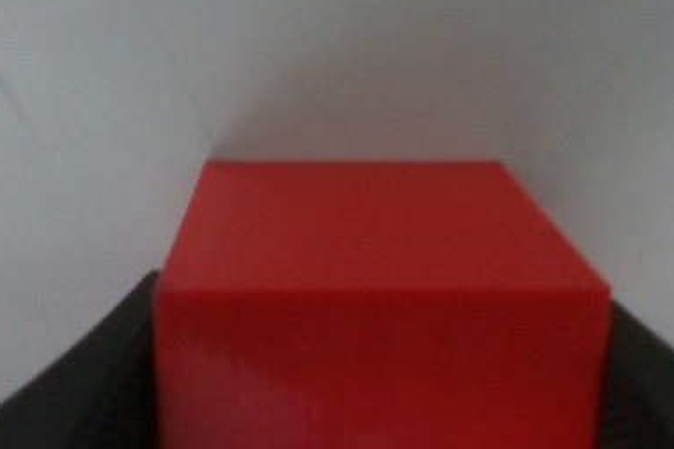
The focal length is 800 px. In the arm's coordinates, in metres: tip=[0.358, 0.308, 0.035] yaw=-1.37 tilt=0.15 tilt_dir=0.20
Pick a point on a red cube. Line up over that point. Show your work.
Red cube: pixel (378, 281)
Where the gripper would land: (360, 341)
Offset right in the picture ≈ 0.001 m
Offset up in the picture ≈ 0.018 m
Picture right, in the arm's axes = (cos(yaw), sin(yaw)) = (cos(-1.37), sin(-1.37)) = (0.199, -0.980)
Picture up, in the arm's axes = (-sin(yaw), cos(yaw)) = (0.980, 0.199)
Move = offset right × picture right + offset up × picture up = 0.001 × (0.199, -0.980) + 0.018 × (0.980, 0.199) = (0.018, 0.003) m
New position = tip + move = (0.358, 0.308) + (0.018, 0.003) = (0.376, 0.311) m
Distance to move = √(0.018² + 0.003²) = 0.018 m
Lined up before the move (within 0.02 m)? 0.018 < 0.02, so yes
